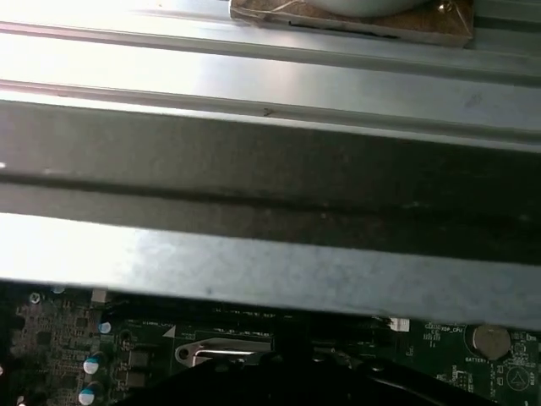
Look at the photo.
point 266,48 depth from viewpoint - 22.1 centimetres
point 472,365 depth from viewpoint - 17.8 centimetres
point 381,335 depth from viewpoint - 17.5 centimetres
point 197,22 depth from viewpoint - 22.3 centimetres
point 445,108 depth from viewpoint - 21.7 centimetres
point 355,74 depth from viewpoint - 22.0 centimetres
